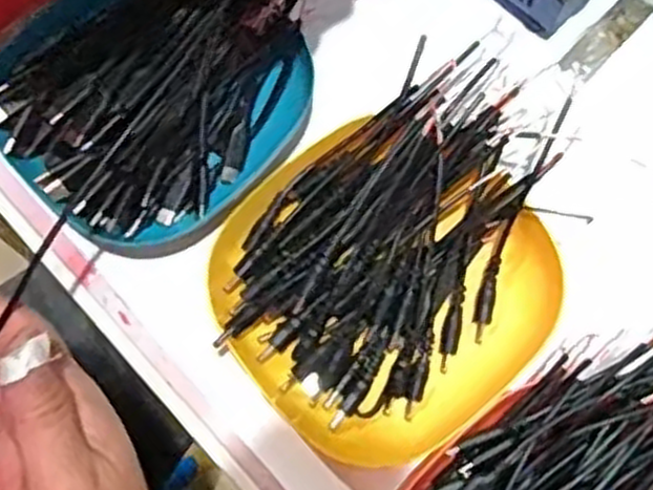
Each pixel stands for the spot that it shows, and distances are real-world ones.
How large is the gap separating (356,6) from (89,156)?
15.6 centimetres

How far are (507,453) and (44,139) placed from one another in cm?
25.4

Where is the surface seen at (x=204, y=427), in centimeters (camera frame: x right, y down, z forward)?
(-5.4, 8.2, 39.2)

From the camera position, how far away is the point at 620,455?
334mm

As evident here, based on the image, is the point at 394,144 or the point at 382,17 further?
the point at 382,17

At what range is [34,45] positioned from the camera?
40.9cm

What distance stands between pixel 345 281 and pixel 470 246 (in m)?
0.061

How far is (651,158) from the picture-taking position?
396mm

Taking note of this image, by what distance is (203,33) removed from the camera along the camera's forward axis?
402mm

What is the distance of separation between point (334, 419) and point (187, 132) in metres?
0.150

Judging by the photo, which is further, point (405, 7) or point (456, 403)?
point (405, 7)

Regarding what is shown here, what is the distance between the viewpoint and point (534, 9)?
1.318 ft

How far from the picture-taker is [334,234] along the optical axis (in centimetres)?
37.8

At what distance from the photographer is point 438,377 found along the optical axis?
37.7 cm

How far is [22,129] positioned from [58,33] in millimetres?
51

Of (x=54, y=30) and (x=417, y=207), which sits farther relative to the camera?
(x=54, y=30)

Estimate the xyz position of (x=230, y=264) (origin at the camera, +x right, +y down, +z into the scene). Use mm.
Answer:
(-43, 8, 386)

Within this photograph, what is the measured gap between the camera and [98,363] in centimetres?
53.8

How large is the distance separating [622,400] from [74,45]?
0.300 metres

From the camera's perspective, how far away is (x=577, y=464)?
0.337 metres

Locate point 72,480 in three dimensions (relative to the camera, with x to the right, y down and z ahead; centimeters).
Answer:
(-8.8, 8.2, 31.2)
